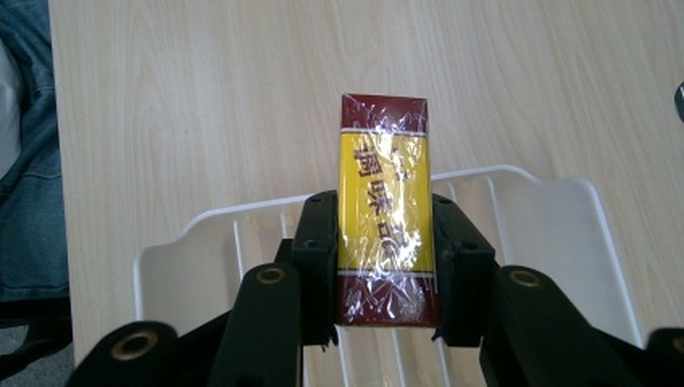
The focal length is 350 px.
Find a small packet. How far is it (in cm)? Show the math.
Location: (386, 253)
Edge pixels: (387, 97), (387, 324)
Apparent size = 324 - 97 = 227 px
Real size ≈ 5.9 cm
Distance = focal length · real size / apparent size = 350 · 5.9 / 227 = 9.1 cm
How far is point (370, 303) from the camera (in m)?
0.083
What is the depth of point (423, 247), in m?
0.087
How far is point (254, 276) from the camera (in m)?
0.070
